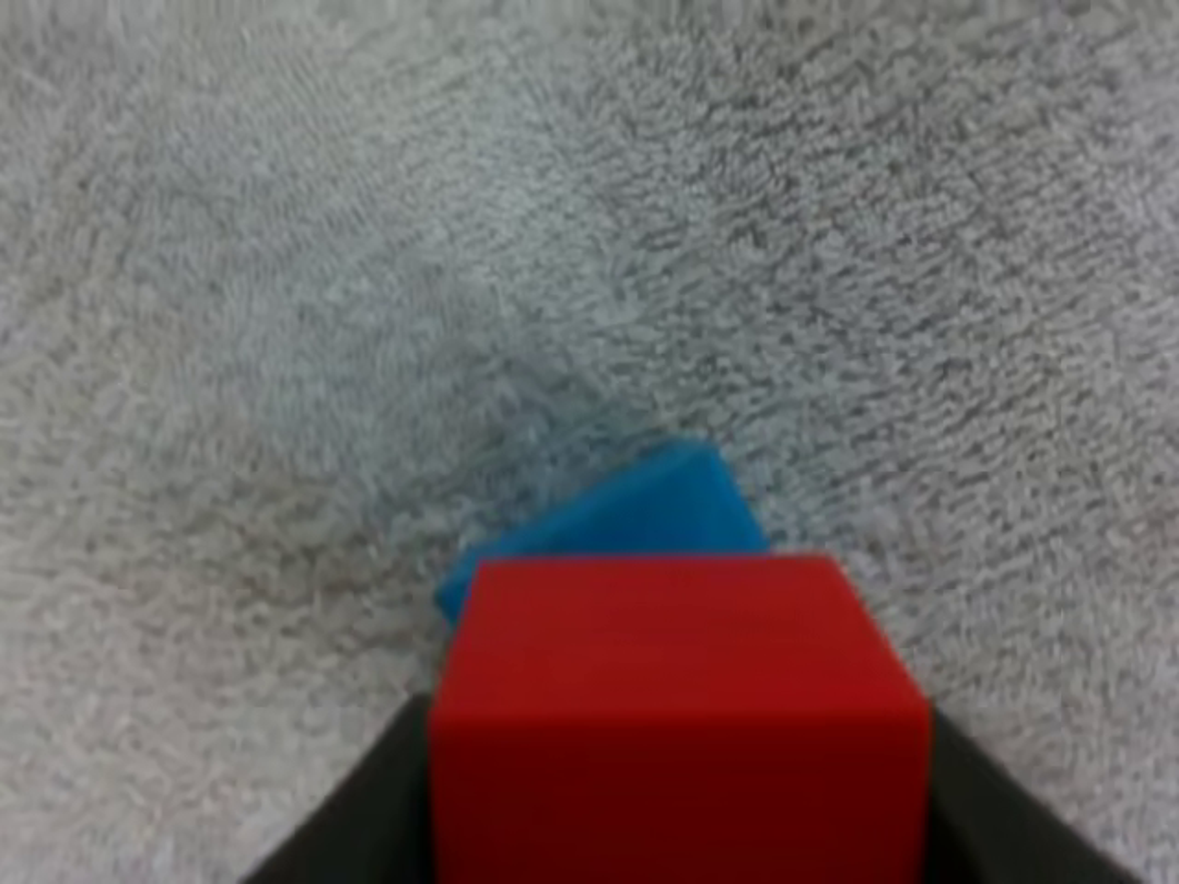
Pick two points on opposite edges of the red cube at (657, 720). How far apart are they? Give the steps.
True size ~ 3.8 cm
Edge pixels: (431, 720), (931, 720)
Size in pixels = 931 - 431 = 500 px
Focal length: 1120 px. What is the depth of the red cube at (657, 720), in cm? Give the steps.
Depth = focal length * true size / size in pixels = 1120 * 3.8 / 500 = 8.5 cm
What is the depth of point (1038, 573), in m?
0.156
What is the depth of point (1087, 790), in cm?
16.0
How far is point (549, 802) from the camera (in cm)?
8.7
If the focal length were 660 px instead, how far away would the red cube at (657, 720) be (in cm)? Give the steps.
Depth = focal length * true size / size in pixels = 660 * 3.8 / 500 = 5.0 cm
